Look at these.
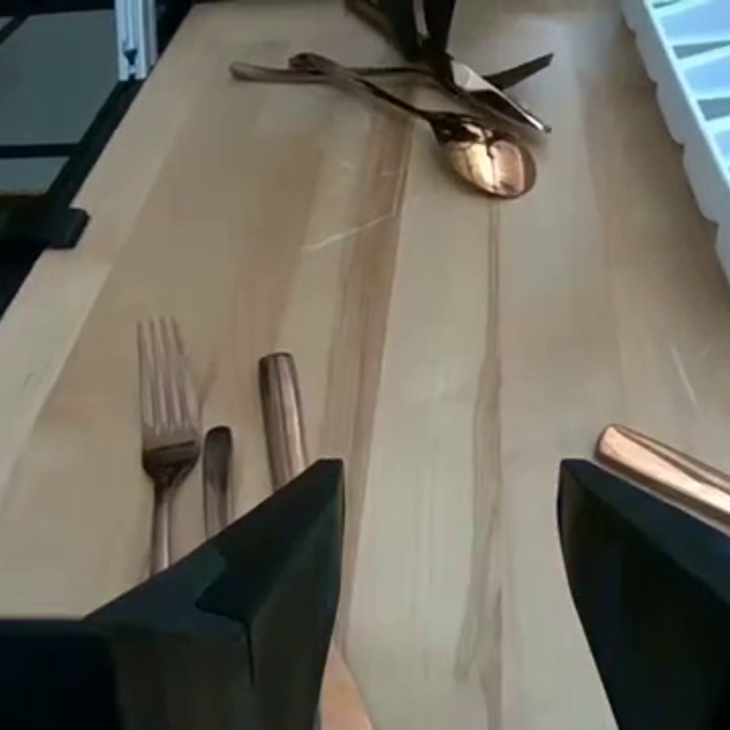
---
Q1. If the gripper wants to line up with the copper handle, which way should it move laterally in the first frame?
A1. right

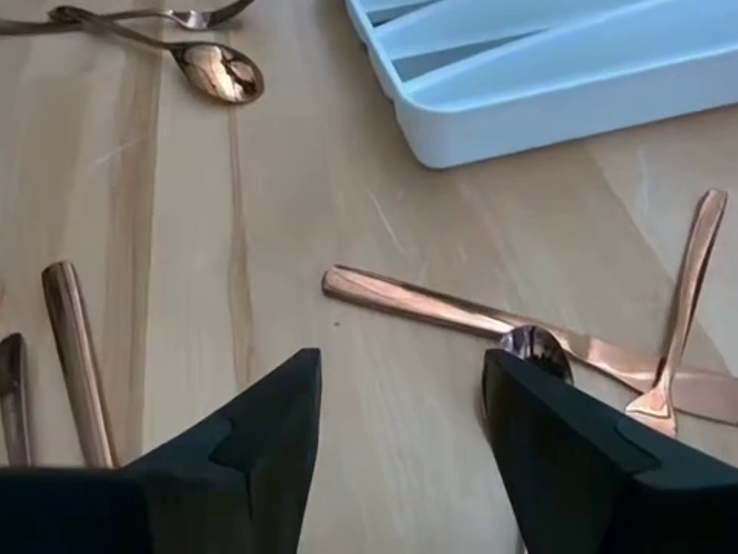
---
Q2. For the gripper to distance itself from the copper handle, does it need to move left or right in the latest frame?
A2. right

